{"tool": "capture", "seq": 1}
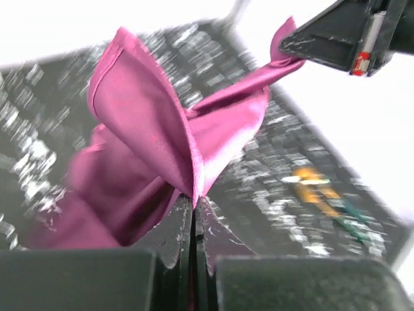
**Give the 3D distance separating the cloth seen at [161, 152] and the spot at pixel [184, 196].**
approximately 27 mm

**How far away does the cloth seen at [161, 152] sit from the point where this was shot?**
approximately 154 mm

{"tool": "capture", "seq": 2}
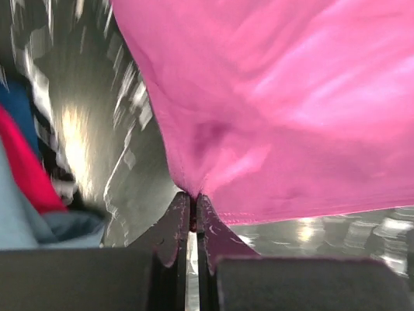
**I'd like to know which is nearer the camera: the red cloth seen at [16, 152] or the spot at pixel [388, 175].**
the red cloth seen at [16, 152]

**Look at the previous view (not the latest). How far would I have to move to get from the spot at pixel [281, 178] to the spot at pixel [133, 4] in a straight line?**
approximately 470 mm

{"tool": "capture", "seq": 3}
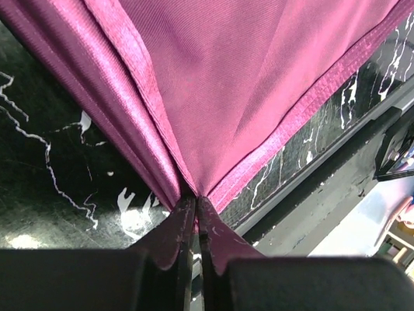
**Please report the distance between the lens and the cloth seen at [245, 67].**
approximately 132 mm

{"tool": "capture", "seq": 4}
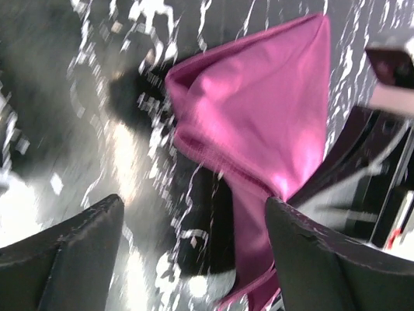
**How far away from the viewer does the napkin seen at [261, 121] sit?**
approximately 282 mm

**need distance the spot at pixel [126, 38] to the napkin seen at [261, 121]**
approximately 149 mm

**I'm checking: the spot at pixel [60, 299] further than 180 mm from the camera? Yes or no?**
no

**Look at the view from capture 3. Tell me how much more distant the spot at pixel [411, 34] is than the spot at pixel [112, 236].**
approximately 114 mm

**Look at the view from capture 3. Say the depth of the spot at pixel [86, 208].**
approximately 114 mm

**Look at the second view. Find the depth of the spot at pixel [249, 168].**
approximately 229 mm

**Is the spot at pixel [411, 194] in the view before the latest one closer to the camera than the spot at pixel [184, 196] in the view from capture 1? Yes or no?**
no

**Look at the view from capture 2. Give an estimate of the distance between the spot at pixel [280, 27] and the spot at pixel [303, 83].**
approximately 44 mm

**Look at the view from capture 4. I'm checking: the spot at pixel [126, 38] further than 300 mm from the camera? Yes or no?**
no

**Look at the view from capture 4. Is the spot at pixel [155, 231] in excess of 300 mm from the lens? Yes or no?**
no

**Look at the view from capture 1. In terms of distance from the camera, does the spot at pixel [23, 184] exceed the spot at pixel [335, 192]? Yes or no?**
no

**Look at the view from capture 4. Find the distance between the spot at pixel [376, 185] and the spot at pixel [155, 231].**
approximately 169 mm

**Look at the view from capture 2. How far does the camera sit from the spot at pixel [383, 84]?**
approximately 235 mm

